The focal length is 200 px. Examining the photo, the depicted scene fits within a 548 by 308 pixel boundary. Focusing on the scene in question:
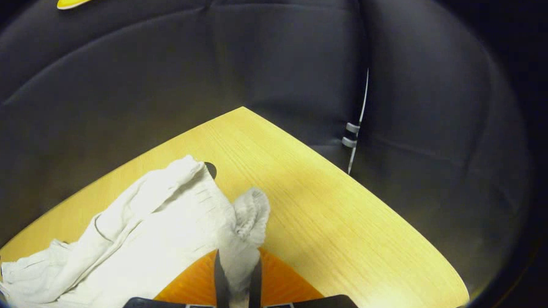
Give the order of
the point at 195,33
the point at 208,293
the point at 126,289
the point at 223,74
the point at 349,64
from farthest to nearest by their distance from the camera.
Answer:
1. the point at 349,64
2. the point at 223,74
3. the point at 195,33
4. the point at 126,289
5. the point at 208,293

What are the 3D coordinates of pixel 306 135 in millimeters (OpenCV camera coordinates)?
(78, -51, 468)

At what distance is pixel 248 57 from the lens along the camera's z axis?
0.932 ft

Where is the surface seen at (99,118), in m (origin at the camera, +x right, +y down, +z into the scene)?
(-0.243, -0.066, 0.196)

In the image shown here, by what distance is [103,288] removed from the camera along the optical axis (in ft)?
0.297

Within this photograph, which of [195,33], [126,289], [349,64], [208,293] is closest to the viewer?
[208,293]

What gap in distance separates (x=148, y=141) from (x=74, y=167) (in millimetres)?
154

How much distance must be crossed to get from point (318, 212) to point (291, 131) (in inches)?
12.12

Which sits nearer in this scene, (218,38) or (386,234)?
(386,234)

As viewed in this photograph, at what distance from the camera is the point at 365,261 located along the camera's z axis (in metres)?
0.119

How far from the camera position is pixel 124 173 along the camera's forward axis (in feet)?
0.830

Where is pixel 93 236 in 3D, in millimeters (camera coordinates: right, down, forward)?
(-198, 104, 130)

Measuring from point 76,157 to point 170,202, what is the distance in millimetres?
214

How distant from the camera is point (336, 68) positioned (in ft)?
1.141

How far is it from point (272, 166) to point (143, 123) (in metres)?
0.216

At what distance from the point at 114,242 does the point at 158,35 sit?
29.2 centimetres

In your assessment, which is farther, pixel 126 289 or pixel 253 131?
pixel 253 131

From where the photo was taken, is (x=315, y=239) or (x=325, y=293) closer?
(x=325, y=293)

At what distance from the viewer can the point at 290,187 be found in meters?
0.189

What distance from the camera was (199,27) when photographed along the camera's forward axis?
201 mm

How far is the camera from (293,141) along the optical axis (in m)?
0.251

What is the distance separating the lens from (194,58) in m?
0.234

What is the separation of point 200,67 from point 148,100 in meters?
0.094
